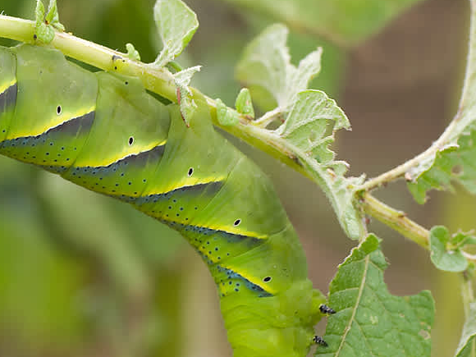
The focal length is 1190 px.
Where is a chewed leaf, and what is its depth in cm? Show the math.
Position in the image: (318, 153)
Endpoints: (299, 91), (355, 238)
Apparent span = sqrt((355 - 299)^2 + (238 - 91)^2) = 157 px
Actual span ≈ 2.6 cm
Depth = focal length * actual span / apparent span = 1190 * 2.6 / 157 = 19.7 cm
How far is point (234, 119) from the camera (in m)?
0.201
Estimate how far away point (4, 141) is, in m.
0.229
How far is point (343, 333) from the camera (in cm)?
20.0
